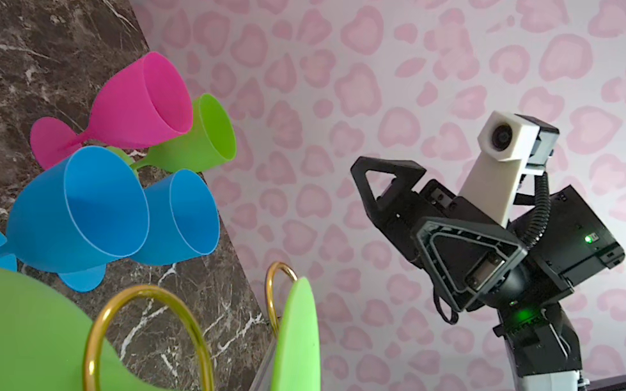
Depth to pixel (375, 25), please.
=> 30 inches
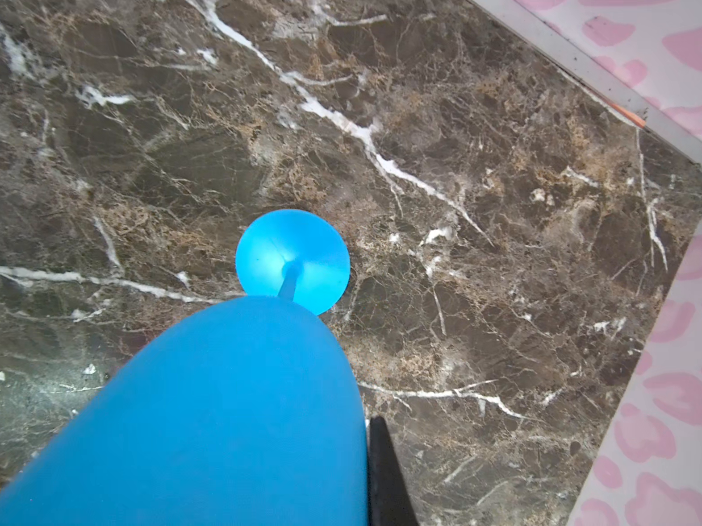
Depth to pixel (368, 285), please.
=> 10 inches
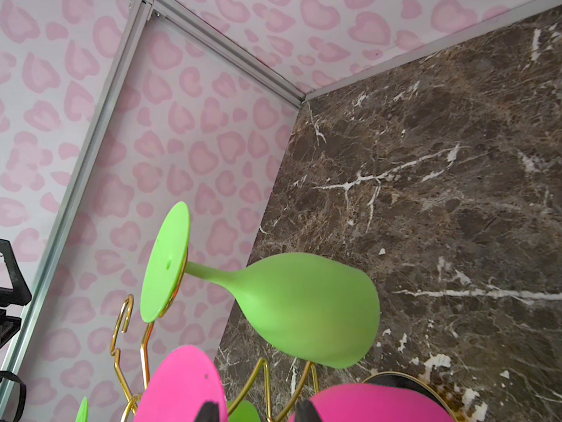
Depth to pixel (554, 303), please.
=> 12 inches
